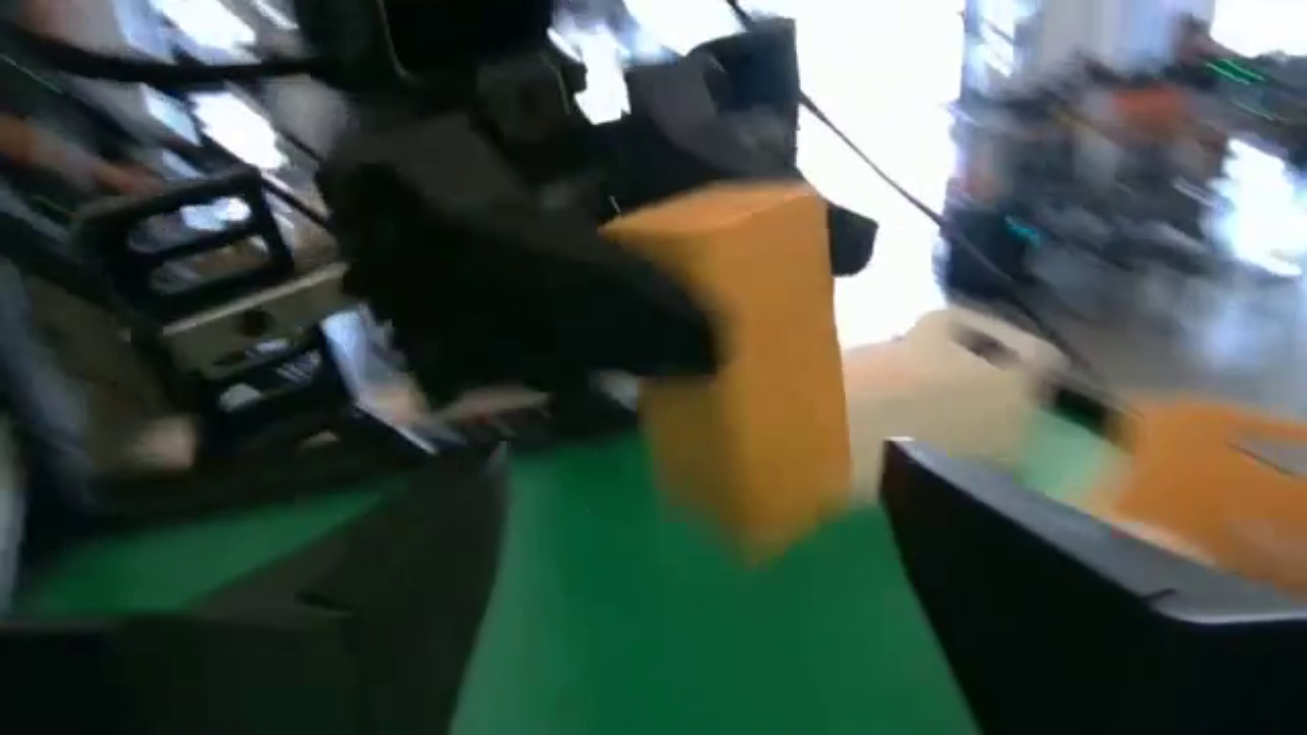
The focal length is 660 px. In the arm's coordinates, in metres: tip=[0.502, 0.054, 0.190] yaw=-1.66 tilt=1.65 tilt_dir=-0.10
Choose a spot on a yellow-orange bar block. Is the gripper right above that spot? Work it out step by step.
Yellow-orange bar block: at (746, 427)
Spot straight below the gripper: (714, 473)
Error right in the image ≈ 0.006 m
Error up in the image ≈ 0.001 m
Image right, in the arm's axes = (cos(yaw), sin(yaw)) = (cos(-1.66), sin(-1.66)) = (-0.089, -0.996)
Image up, in the arm's axes = (-sin(yaw), cos(yaw)) = (0.996, -0.089)
Move = error right · image right + error up · image up = 0.006 · (-0.089, -0.996) + 0.001 · (0.996, -0.089) = (0.000, -0.006) m
Goal = tip + move = (0.502, 0.054) + (0.000, -0.006) = (0.502, 0.048) m
Distance to move = √(0.000² + (-0.006)²) = 0.006 m
Lined up (within 0.02 m)? 0.006 < 0.02, so yes
